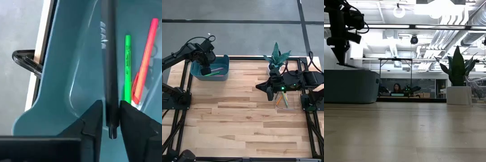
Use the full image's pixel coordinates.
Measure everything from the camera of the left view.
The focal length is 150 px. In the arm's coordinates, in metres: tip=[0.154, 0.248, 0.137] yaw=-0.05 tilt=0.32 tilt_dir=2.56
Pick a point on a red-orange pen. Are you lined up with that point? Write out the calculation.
Red-orange pen: at (146, 56)
Going straight down, the gripper lands at: (113, 107)
Gap right in the image ~ 0.025 m
Gap up in the image ~ 0.034 m
Image right, in the arm's axes = (cos(yaw), sin(yaw)) = (cos(-0.05), sin(-0.05)) = (0.999, -0.050)
Image up, in the arm's axes = (-sin(yaw), cos(yaw)) = (0.050, 0.999)
Move = gap right * image right + gap up * image up = 0.025 * (0.999, -0.050) + 0.034 * (0.050, 0.999) = (0.027, 0.033) m
New position = tip + move = (0.154, 0.248) + (0.027, 0.033) = (0.181, 0.281) m
Length of the move = sqrt(0.027**2 + 0.033**2) = 0.043 m
Lined up (within 0.02 m)? 0.043 >= 0.02, so no
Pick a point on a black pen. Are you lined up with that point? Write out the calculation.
Black pen: at (109, 67)
Going straight down, the gripper lands at: (113, 107)
Gap right in the image ~ -0.001 m
Gap up in the image ~ 0.030 m
Image right, in the arm's axes = (cos(yaw), sin(yaw)) = (cos(-0.05), sin(-0.05)) = (0.999, -0.050)
Image up, in the arm's axes = (-sin(yaw), cos(yaw)) = (0.050, 0.999)
Move = gap right * image right + gap up * image up = -0.001 * (0.999, -0.050) + 0.030 * (0.050, 0.999) = (0.001, 0.030) m
New position = tip + move = (0.154, 0.248) + (0.001, 0.030) = (0.155, 0.278) m
Length of the move = sqrt(0.001**2 + 0.030**2) = 0.030 m
Lined up (within 0.02 m)? 0.030 >= 0.02, so no
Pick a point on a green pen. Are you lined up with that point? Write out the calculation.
Green pen: at (127, 67)
Going straight down, the gripper lands at: (113, 107)
Gap right in the image ~ -0.004 m
Gap up in the image ~ 0.017 m
Image right, in the arm's axes = (cos(yaw), sin(yaw)) = (cos(-0.05), sin(-0.05)) = (0.999, -0.050)
Image up, in the arm's axes = (-sin(yaw), cos(yaw)) = (0.050, 0.999)
Move = gap right * image right + gap up * image up = -0.004 * (0.999, -0.050) + 0.017 * (0.050, 0.999) = (-0.003, 0.017) m
New position = tip + move = (0.154, 0.248) + (-0.003, 0.017) = (0.151, 0.265) m
Length of the move = sqrt((-0.003)**2 + 0.017**2) = 0.017 m
Lined up (within 0.02 m)? 0.017 < 0.02, so yes
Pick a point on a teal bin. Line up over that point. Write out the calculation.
Teal bin: at (67, 71)
Going straight down, the gripper lands at: (113, 107)
Gap right in the image ~ -0.110 m
Gap up in the image ~ 0.009 m
Image right, in the arm's axes = (cos(yaw), sin(yaw)) = (cos(-0.05), sin(-0.05)) = (0.999, -0.050)
Image up, in the arm's axes = (-sin(yaw), cos(yaw)) = (0.050, 0.999)
Move = gap right * image right + gap up * image up = -0.110 * (0.999, -0.050) + 0.009 * (0.050, 0.999) = (-0.109, 0.014) m
New position = tip + move = (0.154, 0.248) + (-0.109, 0.014) = (0.045, 0.262) m
Length of the move = sqrt((-0.109)**2 + 0.014**2) = 0.110 m
Already lined up (within 0.02 m)? 0.110 >= 0.02, so no
